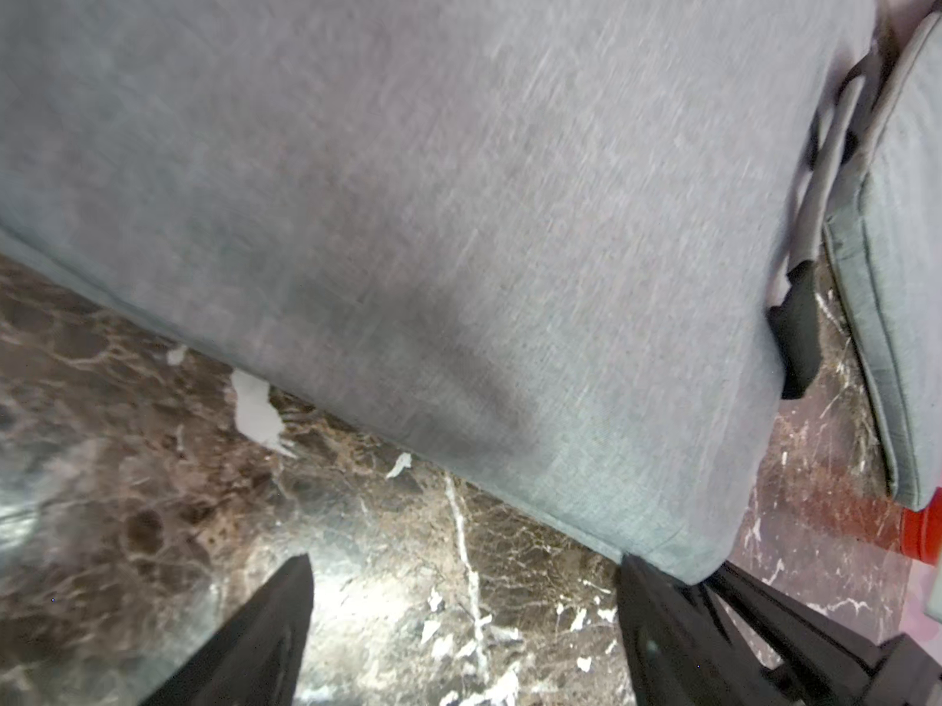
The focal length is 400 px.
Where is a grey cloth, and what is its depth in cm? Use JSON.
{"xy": [906, 209], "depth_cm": 30.3}
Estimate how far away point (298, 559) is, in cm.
8.8
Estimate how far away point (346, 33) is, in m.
0.090
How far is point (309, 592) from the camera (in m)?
0.091
